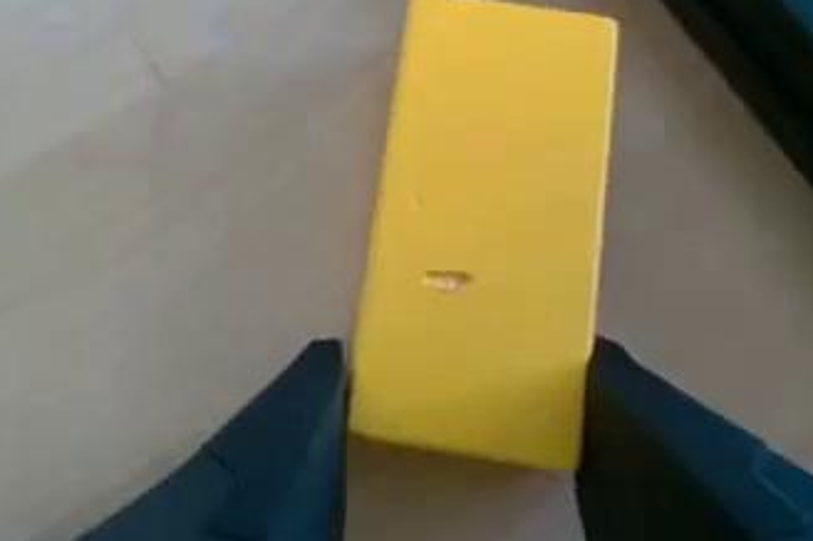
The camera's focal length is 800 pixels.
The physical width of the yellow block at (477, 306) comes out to 1.1 inches.
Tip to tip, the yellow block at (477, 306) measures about 2.3 inches.
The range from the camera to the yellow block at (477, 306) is 3.9 inches.
